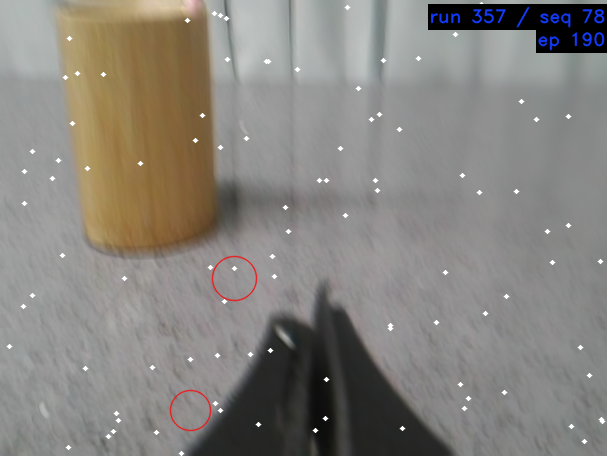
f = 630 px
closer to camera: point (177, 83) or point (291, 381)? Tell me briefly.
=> Point (291, 381), I think.
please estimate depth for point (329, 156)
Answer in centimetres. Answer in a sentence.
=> It's 51.0 centimetres away.
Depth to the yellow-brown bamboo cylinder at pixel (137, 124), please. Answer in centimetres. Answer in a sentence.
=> That's 32.7 centimetres.
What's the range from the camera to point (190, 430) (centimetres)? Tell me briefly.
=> 23.7 centimetres or so.
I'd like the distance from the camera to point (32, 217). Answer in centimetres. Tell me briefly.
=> About 40.5 centimetres.
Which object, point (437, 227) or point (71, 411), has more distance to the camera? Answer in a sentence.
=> Point (437, 227) sits farther back.
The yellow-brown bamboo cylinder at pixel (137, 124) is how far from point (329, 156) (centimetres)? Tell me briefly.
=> About 21.2 centimetres apart.
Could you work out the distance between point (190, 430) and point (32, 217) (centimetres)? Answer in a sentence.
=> My estimate is 22.8 centimetres.
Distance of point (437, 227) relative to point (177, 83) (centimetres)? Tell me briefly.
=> Estimated: 17.6 centimetres.
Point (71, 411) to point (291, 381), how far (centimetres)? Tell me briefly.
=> Somewhere around 18.5 centimetres.
